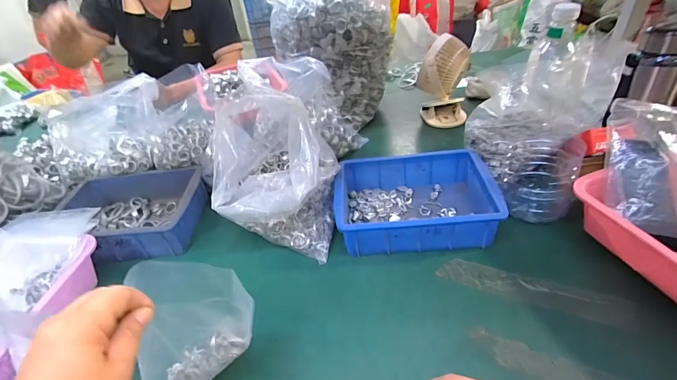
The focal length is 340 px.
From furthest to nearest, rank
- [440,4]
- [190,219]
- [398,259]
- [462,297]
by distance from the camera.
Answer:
1. [440,4]
2. [190,219]
3. [398,259]
4. [462,297]

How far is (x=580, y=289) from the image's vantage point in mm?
452

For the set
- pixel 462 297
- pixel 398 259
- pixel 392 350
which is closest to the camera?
pixel 392 350

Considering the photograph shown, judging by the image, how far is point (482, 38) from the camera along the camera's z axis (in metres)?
2.083

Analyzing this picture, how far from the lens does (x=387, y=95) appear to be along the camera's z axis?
970 millimetres

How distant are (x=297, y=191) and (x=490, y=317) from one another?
29.7 cm

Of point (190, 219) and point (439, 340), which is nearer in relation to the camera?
point (439, 340)

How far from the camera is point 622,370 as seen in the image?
0.379m

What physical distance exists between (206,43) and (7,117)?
2.041 ft

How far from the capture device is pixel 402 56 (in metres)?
2.321

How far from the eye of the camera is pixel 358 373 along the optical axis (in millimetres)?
395

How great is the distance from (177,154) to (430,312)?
52.9 cm

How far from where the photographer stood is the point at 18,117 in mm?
1041

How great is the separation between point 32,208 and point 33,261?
0.155m

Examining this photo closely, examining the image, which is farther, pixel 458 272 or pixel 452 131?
pixel 452 131

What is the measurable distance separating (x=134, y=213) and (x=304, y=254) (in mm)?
356

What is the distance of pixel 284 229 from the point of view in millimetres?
553

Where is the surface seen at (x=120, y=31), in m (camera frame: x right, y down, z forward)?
(-0.701, -0.511, 1.104)

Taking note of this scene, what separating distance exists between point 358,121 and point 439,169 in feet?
0.916

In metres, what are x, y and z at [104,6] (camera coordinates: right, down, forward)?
(-0.733, -0.575, 1.073)

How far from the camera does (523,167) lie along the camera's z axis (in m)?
0.586

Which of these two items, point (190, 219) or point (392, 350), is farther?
point (190, 219)

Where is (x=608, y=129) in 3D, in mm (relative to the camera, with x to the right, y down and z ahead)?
(392, -87, 499)
